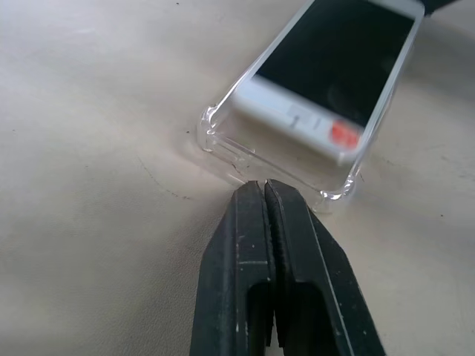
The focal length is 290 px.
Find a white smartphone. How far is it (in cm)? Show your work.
Pixel: (320, 84)
Opposite edges: (282, 31), (392, 89)
Size in pixels = sqrt((392 - 282)^2 + (89 - 31)^2) = 124 px
True size: about 5.3 cm
Depth = focal length * true size / size in pixels = 290 * 5.3 / 124 = 12.4 cm
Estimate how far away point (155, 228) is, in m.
0.094
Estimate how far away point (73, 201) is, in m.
0.095
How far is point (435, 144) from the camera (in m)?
0.126
